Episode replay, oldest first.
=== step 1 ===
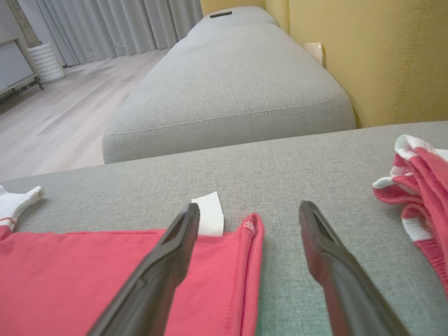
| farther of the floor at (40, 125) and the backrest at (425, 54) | floor |
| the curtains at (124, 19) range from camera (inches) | 130 |
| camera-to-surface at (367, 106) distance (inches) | 19 |
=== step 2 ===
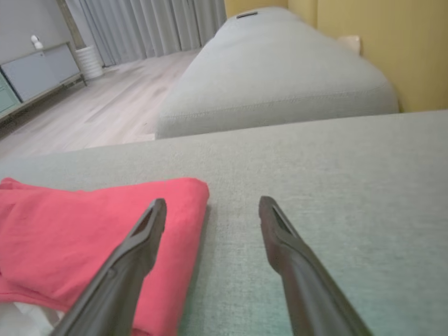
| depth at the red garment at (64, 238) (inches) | 6 |
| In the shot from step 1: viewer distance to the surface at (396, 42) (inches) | 15 |
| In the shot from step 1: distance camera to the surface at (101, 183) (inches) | 12 |
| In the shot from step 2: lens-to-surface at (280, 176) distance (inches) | 9 |
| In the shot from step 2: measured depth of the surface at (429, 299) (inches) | 5 |
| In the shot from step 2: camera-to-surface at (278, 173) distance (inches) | 9 |
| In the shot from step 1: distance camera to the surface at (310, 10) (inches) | 34 |
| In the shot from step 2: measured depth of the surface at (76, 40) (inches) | 111 |
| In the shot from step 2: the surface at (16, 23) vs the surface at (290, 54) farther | surface at (16, 23) |
